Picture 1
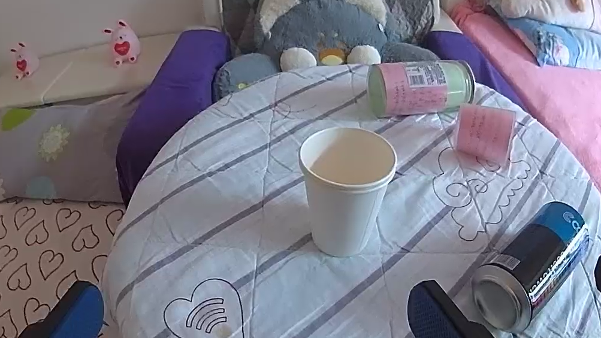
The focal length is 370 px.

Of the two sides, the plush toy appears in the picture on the left.
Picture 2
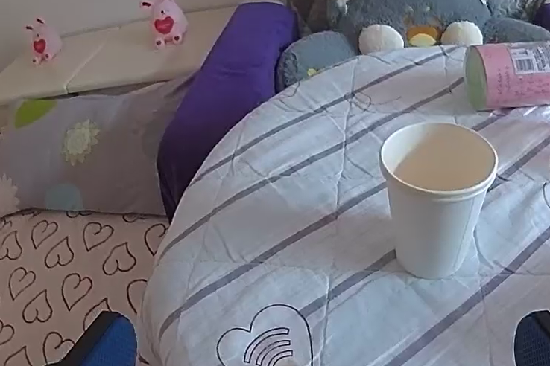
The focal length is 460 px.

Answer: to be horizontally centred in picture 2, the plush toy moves left.
